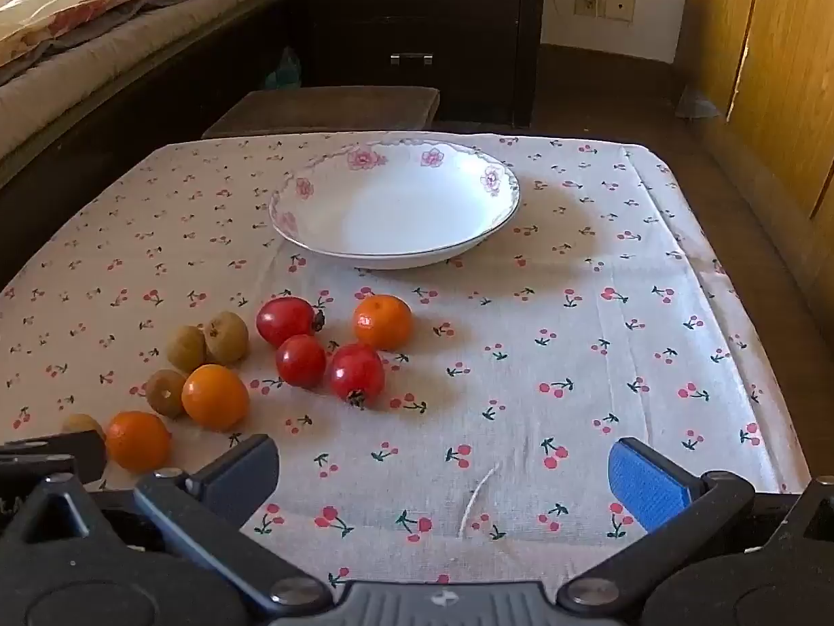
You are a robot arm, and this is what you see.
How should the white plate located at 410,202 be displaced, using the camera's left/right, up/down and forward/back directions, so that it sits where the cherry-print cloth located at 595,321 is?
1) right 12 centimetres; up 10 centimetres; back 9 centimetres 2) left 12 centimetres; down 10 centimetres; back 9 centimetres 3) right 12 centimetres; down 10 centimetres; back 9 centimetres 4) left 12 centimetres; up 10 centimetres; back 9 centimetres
3
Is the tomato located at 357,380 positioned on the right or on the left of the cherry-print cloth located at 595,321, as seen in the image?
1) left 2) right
1
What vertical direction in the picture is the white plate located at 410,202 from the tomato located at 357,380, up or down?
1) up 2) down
1
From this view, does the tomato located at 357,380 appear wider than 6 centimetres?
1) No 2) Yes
1
